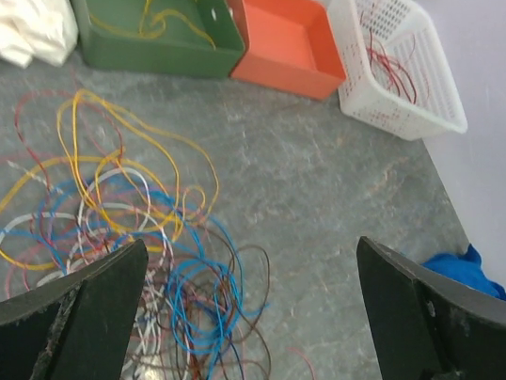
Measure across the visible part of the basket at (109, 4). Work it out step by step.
Physical size ≈ 20.4 cm
Edge pixels: (79, 27), (236, 27)
Size in pixels = 236 - 79 = 157 px
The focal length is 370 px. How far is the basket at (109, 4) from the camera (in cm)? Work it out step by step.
Distance = focal length · physical size / size in pixels = 370 · 20.4 / 157 = 48.1 cm
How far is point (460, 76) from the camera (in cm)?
76.6
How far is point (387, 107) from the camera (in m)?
0.619
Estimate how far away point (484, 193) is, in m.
0.734
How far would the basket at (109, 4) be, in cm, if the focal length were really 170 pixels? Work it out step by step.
Distance = focal length · physical size / size in pixels = 170 · 20.4 / 157 = 22.1 cm
